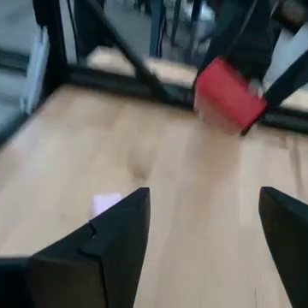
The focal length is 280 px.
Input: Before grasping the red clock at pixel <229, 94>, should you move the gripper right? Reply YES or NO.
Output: YES
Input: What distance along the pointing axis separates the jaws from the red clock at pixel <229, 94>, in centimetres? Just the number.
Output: 4.6
